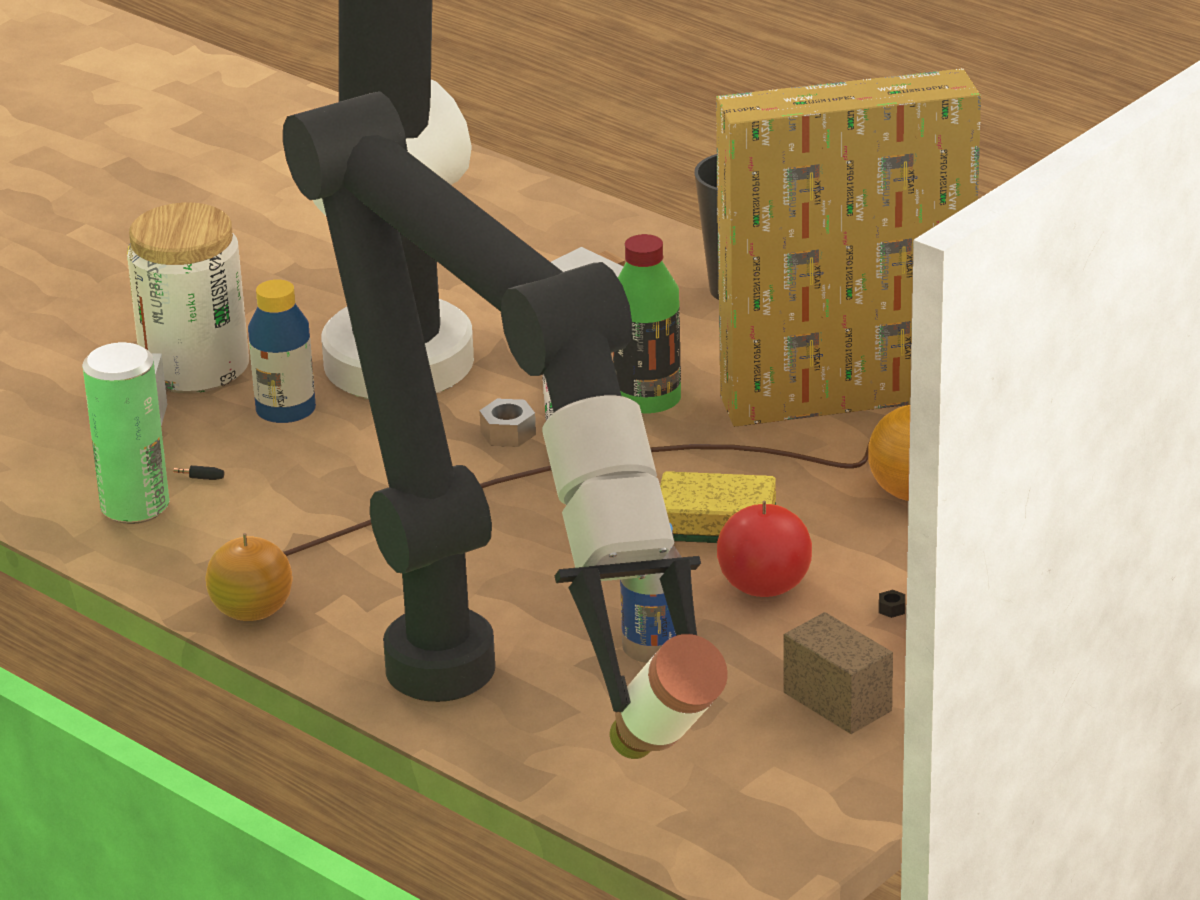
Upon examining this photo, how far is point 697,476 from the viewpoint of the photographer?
2665 mm

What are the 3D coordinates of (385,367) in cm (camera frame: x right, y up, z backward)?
(-14.6, 5.6, -238.9)

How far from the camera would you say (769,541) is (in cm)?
253.6

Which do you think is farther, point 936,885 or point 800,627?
point 800,627

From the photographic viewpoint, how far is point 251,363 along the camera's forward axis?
2795 millimetres

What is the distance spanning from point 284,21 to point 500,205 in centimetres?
211.9

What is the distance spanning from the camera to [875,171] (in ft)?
8.796

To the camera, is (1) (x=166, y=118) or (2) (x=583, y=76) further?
(2) (x=583, y=76)

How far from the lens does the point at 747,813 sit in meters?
2.357

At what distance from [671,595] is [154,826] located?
1.164 ft

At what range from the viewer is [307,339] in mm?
2782

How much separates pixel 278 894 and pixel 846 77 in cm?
296.8

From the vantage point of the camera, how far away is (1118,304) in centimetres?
203.6

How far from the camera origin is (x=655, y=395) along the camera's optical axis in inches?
109.89

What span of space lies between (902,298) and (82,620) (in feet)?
4.587

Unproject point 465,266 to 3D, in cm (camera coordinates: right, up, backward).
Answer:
(-8.8, 12.0, -230.1)

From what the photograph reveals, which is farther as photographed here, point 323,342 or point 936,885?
point 323,342
